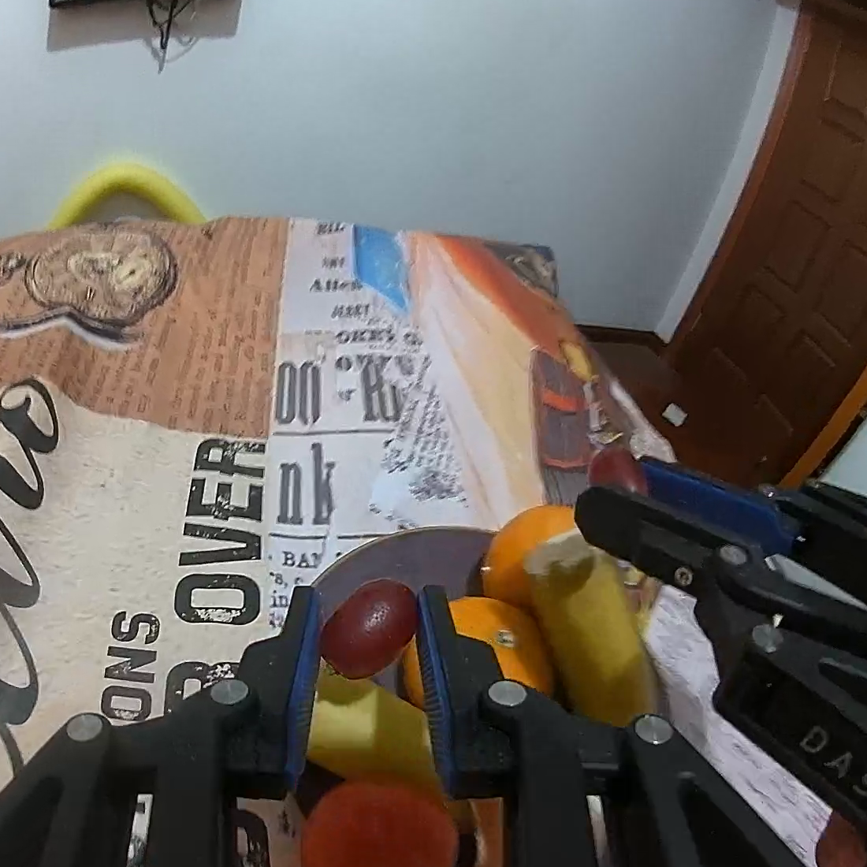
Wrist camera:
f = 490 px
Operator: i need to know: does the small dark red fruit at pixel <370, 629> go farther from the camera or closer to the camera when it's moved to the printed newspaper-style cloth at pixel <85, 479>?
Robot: Farther.
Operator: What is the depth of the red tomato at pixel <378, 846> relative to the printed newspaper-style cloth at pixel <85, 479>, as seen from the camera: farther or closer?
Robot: Closer.
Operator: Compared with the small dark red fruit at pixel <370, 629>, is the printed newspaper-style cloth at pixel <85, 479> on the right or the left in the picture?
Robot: Left.
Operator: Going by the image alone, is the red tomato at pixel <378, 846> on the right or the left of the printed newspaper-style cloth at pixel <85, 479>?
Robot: Right.
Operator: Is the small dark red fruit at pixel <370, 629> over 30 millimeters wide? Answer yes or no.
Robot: No.
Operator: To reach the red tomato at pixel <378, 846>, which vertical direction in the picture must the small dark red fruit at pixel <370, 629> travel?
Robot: Down.
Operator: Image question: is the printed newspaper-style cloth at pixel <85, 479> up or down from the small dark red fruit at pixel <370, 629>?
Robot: Up.
